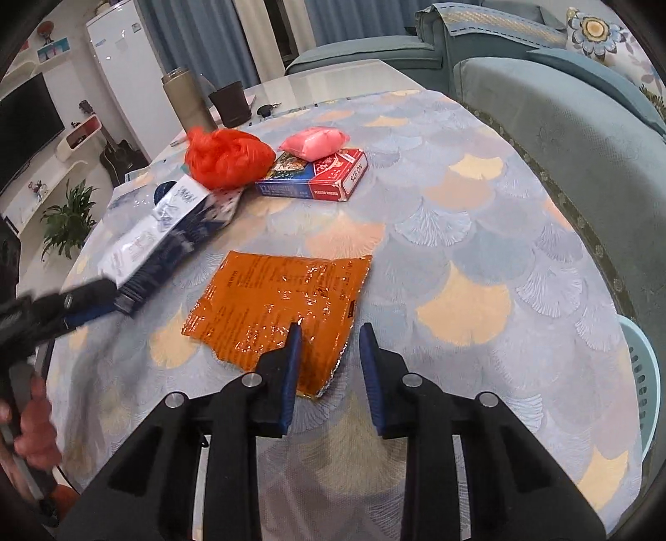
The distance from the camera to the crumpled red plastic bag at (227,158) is 19 centimeters.
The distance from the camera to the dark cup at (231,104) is 41 centimeters.
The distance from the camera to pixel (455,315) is 12 centimeters.
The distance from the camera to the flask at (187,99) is 37 centimeters.
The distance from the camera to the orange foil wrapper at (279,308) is 14 centimeters.
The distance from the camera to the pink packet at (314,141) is 20 centimeters.
